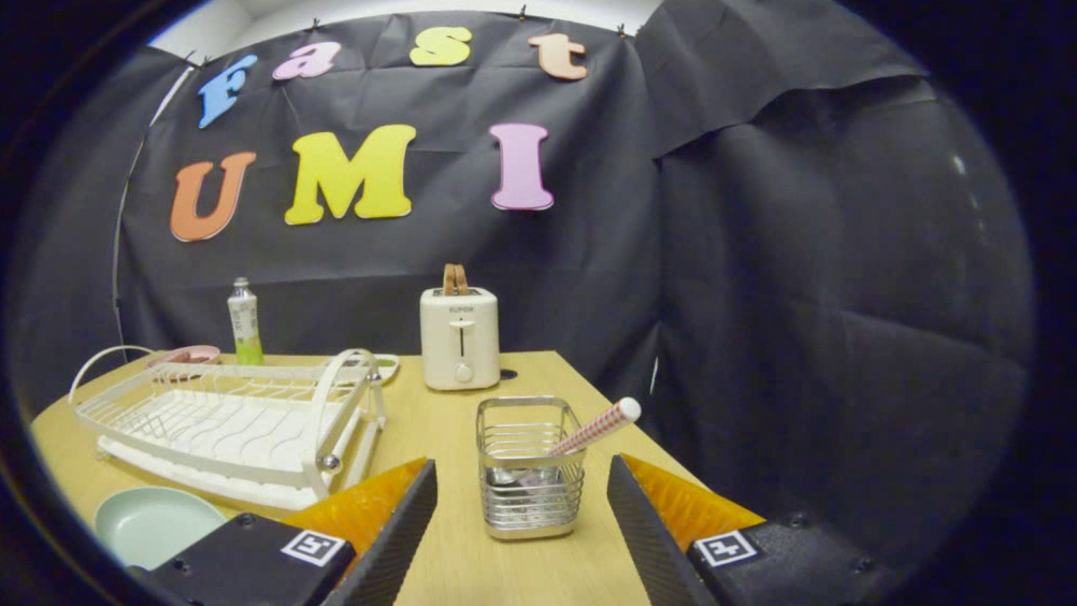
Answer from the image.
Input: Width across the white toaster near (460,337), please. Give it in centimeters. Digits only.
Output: 12.1
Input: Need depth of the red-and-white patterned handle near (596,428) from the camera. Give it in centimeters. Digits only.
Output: 18.8
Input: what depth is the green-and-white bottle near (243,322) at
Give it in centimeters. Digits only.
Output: 50.5
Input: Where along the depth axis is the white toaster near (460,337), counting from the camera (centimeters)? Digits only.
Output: 52.4
